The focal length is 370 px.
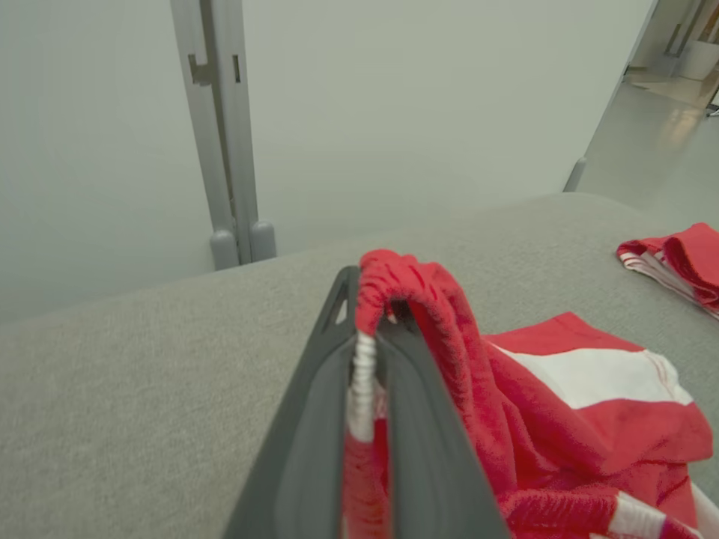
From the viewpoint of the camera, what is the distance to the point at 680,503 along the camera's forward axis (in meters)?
0.193

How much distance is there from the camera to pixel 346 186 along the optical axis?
678 millimetres

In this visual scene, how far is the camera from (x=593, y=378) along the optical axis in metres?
0.223

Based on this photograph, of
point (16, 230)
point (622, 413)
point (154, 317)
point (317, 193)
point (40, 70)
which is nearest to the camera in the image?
point (622, 413)

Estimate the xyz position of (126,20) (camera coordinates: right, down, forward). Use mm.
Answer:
(-262, -280, 384)

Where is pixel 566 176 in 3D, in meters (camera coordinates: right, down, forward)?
(0.603, -0.272, 1.049)

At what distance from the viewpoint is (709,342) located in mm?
316

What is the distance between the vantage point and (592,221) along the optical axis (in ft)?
1.582

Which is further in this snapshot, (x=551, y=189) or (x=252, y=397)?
(x=551, y=189)

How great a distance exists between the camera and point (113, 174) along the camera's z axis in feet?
1.540

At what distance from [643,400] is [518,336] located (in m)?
0.083

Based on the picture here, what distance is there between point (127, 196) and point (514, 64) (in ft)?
2.396

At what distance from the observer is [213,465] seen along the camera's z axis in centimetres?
20.1

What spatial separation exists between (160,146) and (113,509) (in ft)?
1.447

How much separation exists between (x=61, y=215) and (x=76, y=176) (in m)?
0.061

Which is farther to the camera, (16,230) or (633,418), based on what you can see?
(16,230)

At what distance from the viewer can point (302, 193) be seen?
2.107 feet

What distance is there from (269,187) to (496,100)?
0.503m

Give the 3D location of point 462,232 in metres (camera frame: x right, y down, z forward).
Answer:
(0.122, -0.044, 0.432)

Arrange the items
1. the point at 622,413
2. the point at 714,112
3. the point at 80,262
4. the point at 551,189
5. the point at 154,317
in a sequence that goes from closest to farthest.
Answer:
the point at 622,413 < the point at 154,317 < the point at 80,262 < the point at 551,189 < the point at 714,112

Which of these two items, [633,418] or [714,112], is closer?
[633,418]

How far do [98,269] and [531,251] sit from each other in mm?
593

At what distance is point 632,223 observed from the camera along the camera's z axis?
0.494 m
